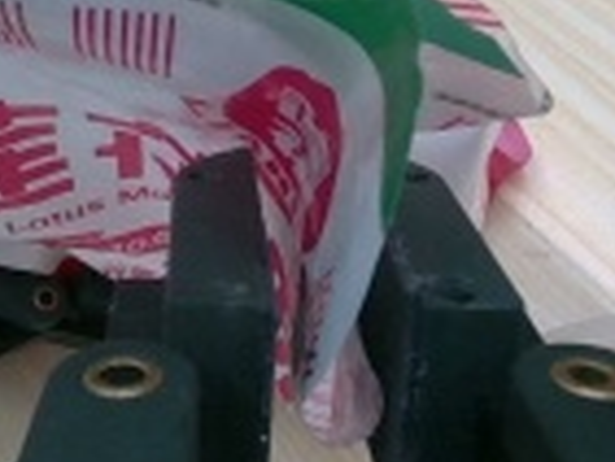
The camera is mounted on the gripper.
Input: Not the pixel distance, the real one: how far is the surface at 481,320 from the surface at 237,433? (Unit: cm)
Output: approx 2.1cm
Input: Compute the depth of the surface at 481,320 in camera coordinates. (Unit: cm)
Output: Maybe 7.6cm.
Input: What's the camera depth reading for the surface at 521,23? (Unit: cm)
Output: 27.7cm.
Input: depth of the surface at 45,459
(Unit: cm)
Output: 6.1cm.
